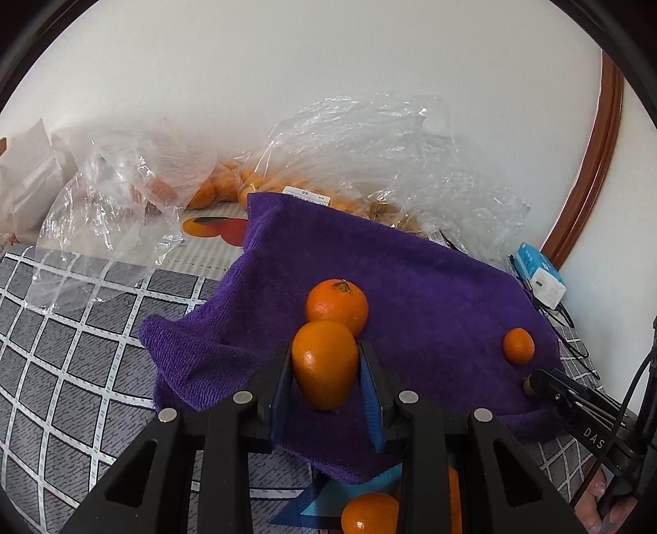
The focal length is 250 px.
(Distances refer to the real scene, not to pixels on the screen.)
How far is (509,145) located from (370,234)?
369mm

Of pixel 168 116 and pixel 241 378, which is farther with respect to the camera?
pixel 168 116

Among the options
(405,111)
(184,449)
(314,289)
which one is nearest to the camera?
(184,449)

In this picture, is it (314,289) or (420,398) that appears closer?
(420,398)

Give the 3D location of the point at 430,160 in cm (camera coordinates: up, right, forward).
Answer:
(18.3, 15.5, 31.6)

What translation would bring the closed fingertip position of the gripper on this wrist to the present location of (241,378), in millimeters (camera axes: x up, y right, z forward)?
(-7, -37, -29)

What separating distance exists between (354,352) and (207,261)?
160 mm

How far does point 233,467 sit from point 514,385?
0.248 m

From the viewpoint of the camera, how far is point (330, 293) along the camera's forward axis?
0.159 meters

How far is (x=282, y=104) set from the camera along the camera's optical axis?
0.285 metres

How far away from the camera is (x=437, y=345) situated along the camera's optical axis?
0.194 metres

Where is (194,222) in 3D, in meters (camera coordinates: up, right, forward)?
(0.068, -0.140, 0.240)

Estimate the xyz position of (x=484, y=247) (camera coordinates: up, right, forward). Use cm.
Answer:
(6.4, 26.7, 36.0)

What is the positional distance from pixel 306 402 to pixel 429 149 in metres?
0.365

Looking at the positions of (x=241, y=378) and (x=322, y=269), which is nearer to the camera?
(x=241, y=378)

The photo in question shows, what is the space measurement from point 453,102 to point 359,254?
309mm

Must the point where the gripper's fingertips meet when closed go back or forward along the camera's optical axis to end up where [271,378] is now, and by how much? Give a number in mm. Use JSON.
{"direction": "back", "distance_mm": 44}

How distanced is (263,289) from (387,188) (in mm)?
246

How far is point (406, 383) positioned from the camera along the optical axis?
0.522ft

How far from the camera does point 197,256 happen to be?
7.99 inches

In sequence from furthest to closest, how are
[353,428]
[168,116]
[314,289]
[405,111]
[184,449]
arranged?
[168,116] → [405,111] → [314,289] → [353,428] → [184,449]

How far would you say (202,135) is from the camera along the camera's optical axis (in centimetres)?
29.5

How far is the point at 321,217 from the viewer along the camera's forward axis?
245mm

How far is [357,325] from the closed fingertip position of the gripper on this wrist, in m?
0.037

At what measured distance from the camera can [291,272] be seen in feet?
0.657

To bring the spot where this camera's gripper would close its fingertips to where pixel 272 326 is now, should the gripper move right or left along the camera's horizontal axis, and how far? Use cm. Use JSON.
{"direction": "left", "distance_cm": 3.3}

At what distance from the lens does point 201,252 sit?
209 mm
